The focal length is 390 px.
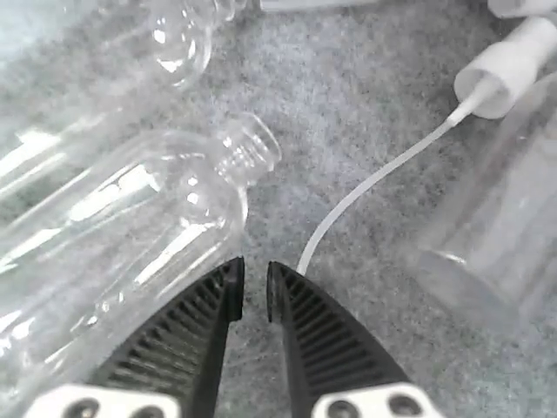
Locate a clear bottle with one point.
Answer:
[149, 226]

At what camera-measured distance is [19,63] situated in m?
0.128

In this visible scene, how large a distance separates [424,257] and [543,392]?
76 mm

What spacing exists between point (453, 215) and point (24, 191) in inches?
6.00

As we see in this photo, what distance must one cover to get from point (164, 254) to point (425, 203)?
0.323 feet

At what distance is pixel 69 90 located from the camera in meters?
0.131

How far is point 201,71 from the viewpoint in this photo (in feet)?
0.458

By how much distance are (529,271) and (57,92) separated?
0.188 m

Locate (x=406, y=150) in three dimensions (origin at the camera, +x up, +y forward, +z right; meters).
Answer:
(0.023, 0.153, 0.046)

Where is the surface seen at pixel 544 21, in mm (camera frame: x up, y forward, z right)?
(74, 153, 101)

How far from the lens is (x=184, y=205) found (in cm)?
13.5

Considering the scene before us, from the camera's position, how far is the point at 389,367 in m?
0.088

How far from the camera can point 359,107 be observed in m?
0.150

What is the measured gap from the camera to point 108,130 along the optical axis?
0.132 m

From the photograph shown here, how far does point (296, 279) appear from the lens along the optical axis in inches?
4.73
